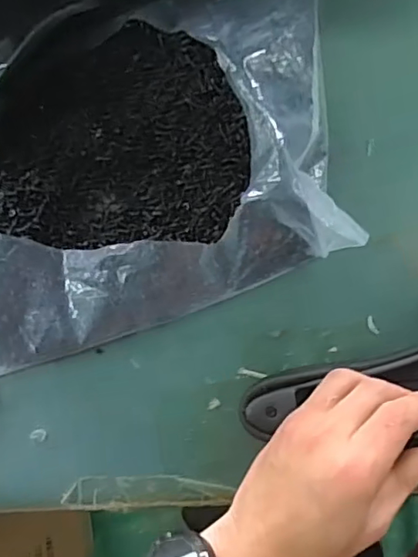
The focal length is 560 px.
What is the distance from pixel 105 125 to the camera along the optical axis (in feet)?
1.34

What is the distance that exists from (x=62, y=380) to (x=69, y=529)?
0.68m

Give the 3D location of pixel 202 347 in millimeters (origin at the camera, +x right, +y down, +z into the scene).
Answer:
(-5, 49, 392)

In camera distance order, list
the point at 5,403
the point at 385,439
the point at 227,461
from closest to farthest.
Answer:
1. the point at 385,439
2. the point at 227,461
3. the point at 5,403

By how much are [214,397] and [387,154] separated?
207 mm

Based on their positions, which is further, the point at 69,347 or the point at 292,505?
the point at 69,347

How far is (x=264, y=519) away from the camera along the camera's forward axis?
0.28 meters

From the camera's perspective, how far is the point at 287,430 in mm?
305

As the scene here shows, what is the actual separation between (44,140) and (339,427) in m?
0.29

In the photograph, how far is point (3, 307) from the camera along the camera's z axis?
398mm

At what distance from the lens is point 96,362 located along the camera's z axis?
0.40 m

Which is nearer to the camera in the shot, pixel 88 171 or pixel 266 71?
pixel 266 71

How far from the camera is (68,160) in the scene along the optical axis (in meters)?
0.41

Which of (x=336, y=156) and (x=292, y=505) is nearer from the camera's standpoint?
(x=292, y=505)

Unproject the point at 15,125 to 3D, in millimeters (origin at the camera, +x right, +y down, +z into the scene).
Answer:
(-141, -110, 423)

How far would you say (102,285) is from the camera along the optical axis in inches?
14.92

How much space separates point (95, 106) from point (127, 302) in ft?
0.47

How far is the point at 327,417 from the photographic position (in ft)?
0.95

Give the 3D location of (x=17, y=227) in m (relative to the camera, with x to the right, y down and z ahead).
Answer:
(-0.134, -0.035, 0.399)

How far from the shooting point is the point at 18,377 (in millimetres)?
408

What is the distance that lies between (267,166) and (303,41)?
0.10m

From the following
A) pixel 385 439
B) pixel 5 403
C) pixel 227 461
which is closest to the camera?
pixel 385 439

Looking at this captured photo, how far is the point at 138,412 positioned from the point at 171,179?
16.5 cm
